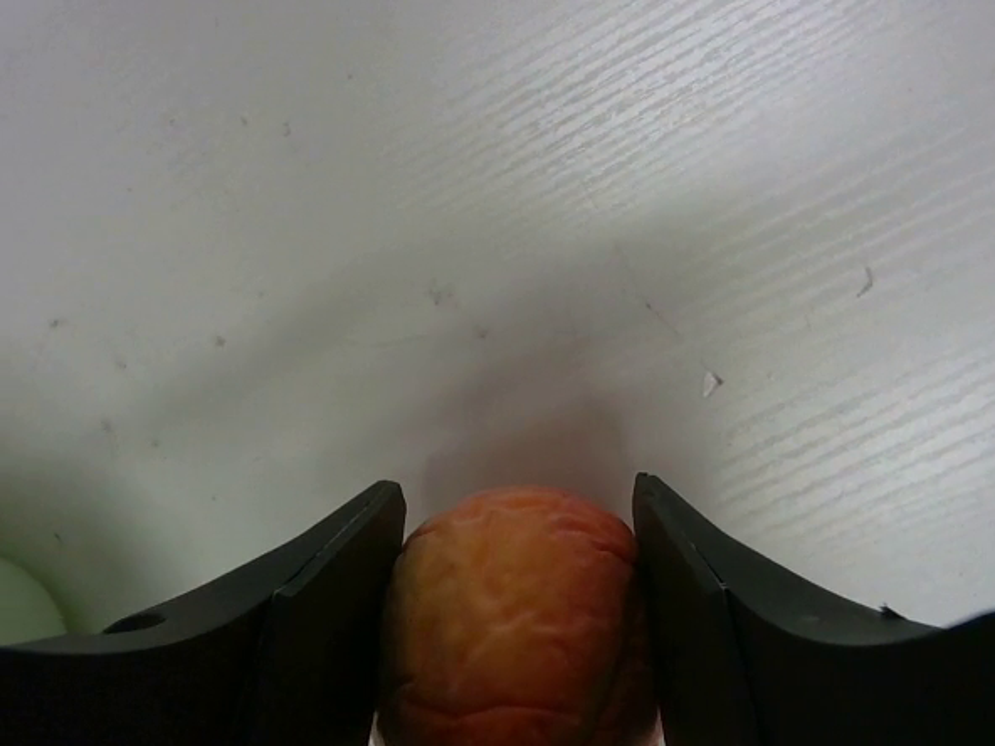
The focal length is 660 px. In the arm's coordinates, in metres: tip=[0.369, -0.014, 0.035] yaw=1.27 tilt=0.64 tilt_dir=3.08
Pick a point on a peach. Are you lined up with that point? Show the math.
Peach: at (516, 704)
Spot straight below the gripper: (518, 494)
Gap right in the picture ~ 0.011 m
Gap up in the picture ~ -0.011 m
Picture right, in the arm's axes = (cos(yaw), sin(yaw)) = (cos(1.27), sin(1.27)) = (0.296, 0.955)
Picture up, in the arm's axes = (-sin(yaw), cos(yaw)) = (-0.955, 0.296)
Move = gap right * picture right + gap up * picture up = 0.011 * (0.296, 0.955) + (-0.011) * (-0.955, 0.296) = (0.014, 0.007) m
Goal = tip + move = (0.369, -0.014) + (0.014, 0.007) = (0.383, -0.007) m
Distance to move = sqrt(0.014**2 + 0.007**2) = 0.016 m
Lined up (within 0.02 m)? 0.016 < 0.02, so yes
